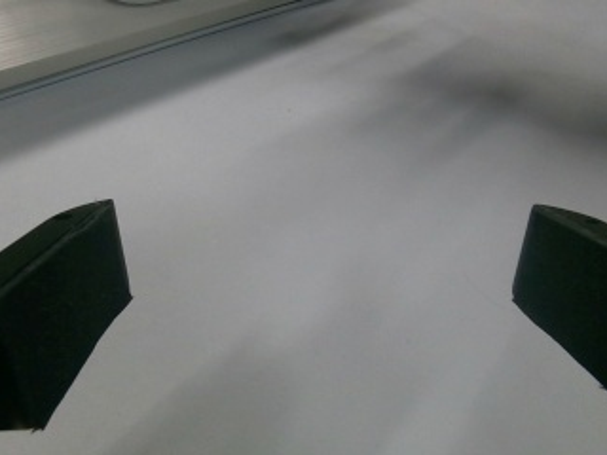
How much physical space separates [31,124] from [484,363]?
228 millimetres

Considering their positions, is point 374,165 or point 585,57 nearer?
point 374,165

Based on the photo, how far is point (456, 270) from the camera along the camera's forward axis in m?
0.178

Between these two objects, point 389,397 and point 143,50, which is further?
point 143,50

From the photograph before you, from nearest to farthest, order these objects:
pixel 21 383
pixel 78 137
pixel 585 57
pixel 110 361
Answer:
pixel 21 383 < pixel 110 361 < pixel 78 137 < pixel 585 57

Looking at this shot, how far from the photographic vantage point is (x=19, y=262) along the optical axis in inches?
2.53

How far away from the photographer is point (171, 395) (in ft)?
0.420

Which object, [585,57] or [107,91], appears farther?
[585,57]

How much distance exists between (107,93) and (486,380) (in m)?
0.226

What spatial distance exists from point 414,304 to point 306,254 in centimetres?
4.7

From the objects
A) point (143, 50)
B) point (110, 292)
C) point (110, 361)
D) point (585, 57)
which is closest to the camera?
point (110, 292)

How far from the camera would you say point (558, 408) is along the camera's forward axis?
0.145 metres

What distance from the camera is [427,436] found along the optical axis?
13.2 cm

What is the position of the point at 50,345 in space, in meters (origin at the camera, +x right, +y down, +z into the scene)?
(-0.042, 0.020, 0.067)

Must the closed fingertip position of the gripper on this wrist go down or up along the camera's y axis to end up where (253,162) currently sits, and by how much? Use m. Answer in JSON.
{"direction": "up", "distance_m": 0.034}

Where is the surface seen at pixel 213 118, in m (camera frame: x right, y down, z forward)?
(-0.048, -0.059, 0.220)

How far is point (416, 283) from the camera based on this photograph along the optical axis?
0.170 meters

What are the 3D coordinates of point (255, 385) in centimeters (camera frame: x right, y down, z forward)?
(-1.6, 5.2, 13.4)

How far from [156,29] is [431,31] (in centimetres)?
21.3

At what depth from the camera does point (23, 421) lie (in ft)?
0.202

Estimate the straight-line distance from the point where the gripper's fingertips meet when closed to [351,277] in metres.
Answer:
0.060

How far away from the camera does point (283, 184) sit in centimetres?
19.5

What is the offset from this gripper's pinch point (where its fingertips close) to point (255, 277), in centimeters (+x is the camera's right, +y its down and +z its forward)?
(-2.6, 1.8, 4.9)

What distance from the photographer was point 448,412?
0.138 meters

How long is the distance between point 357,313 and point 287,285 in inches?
1.14

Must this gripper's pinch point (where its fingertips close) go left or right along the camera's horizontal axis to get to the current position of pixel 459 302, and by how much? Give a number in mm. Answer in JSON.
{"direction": "right", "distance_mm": 56}

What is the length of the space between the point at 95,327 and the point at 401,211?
14.7 centimetres
